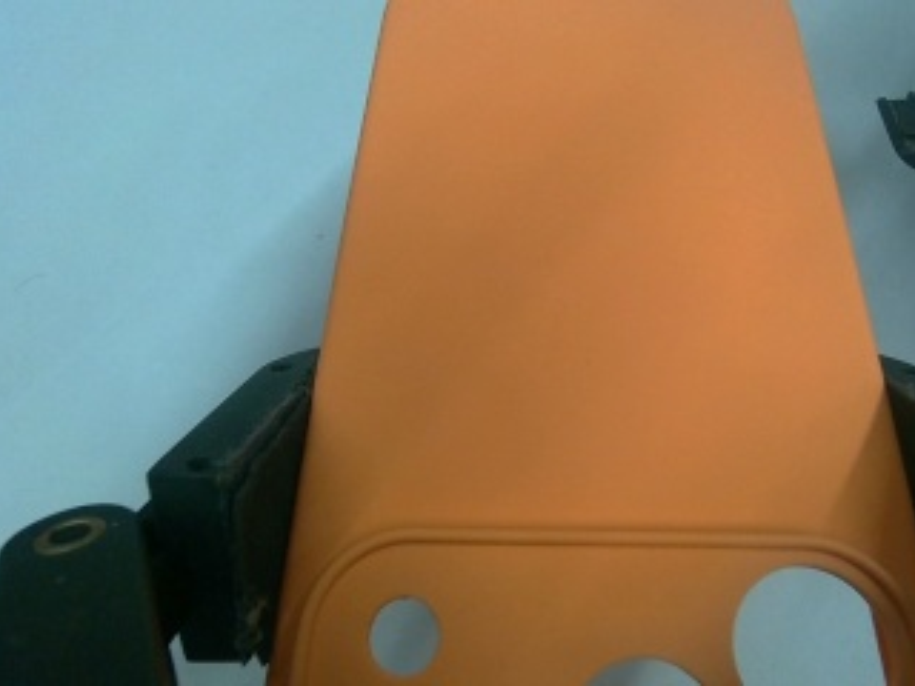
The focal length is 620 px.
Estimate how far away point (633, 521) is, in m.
0.066
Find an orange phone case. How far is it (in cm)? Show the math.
Position in the image: (601, 435)
Endpoints: (324, 342), (870, 342)
Size in pixels = 870 - 324 = 546 px
True size ≈ 6.7 cm
Depth = focal length × true size / size in pixels = 620 × 6.7 / 546 = 7.6 cm
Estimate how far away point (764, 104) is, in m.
0.092
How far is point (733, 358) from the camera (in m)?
0.075
